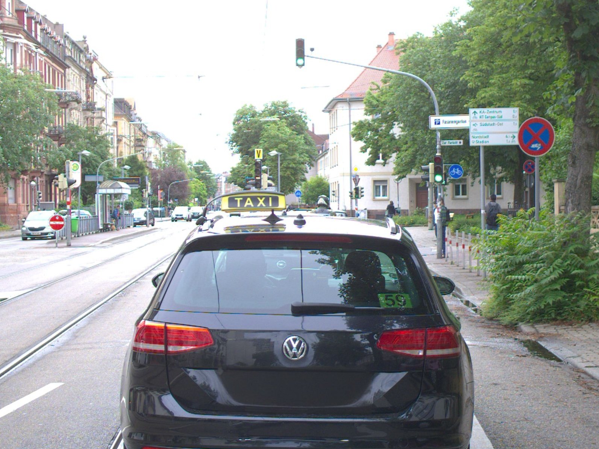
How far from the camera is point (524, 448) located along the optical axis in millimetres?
8481

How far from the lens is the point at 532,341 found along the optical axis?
15860mm

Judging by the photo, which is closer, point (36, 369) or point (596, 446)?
point (596, 446)

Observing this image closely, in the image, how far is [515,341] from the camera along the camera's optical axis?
15678 millimetres

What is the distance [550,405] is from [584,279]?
24.1ft

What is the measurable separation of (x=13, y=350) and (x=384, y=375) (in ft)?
28.9

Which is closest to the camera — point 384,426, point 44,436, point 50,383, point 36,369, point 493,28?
point 384,426

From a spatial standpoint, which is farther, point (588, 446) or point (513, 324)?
point (513, 324)

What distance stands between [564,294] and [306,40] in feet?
72.8

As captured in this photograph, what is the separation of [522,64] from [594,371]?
36175mm

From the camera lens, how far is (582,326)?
1662 centimetres

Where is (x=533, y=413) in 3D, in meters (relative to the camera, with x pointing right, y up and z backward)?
(1.81, -1.45, -9.98)

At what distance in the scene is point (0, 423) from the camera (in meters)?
9.13

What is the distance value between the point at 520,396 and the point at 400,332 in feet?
17.5

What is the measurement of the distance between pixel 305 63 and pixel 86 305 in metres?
19.2

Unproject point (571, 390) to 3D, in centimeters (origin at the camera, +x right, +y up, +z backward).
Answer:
(239, -145, -1134)

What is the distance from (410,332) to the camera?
5.88m

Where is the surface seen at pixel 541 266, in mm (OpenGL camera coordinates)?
(3339, -573, -17811)

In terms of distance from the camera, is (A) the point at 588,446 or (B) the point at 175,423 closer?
(B) the point at 175,423

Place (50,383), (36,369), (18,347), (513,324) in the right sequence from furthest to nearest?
1. (513,324)
2. (18,347)
3. (36,369)
4. (50,383)

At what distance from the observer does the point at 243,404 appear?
5469 mm

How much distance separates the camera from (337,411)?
5.82 meters

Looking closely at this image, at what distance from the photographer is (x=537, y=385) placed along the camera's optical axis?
452 inches
